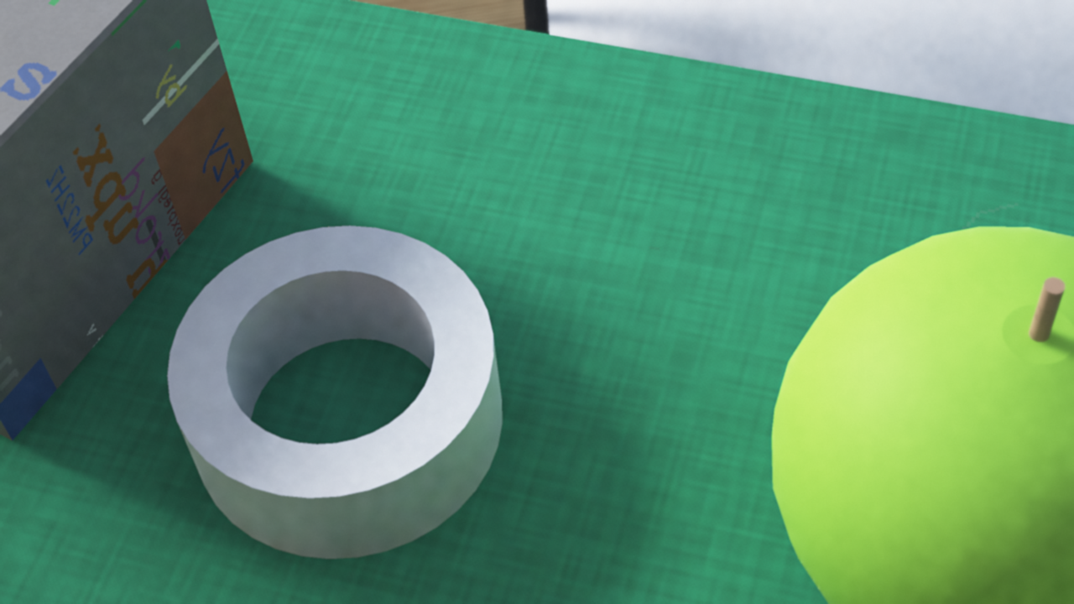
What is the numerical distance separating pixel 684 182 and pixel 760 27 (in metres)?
1.135

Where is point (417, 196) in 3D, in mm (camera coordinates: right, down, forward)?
(-21, -19, 305)

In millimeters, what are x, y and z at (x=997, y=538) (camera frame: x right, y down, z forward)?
(55, 28, 207)

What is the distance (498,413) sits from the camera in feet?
0.891

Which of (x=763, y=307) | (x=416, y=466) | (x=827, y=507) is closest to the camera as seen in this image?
(x=827, y=507)

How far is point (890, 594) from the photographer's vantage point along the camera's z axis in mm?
217

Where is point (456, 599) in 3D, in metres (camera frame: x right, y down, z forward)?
(-0.012, 0.045, 0.259)

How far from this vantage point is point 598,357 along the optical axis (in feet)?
0.927

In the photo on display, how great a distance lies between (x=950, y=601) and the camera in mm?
212

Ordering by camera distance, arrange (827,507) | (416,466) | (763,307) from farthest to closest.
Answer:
1. (763,307)
2. (416,466)
3. (827,507)

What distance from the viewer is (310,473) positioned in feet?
0.822

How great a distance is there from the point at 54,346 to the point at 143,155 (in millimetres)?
34

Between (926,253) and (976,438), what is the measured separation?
30 millimetres

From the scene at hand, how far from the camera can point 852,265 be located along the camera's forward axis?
291mm

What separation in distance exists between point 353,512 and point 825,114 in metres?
0.117

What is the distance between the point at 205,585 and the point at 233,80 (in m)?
0.105

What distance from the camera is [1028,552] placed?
20.6 cm

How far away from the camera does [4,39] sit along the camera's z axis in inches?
10.20

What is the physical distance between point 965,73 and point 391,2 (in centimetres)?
49.8

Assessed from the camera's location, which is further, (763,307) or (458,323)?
(763,307)

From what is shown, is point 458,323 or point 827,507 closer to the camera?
point 827,507

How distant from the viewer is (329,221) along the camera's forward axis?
30.3cm

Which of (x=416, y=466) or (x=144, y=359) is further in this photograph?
(x=144, y=359)
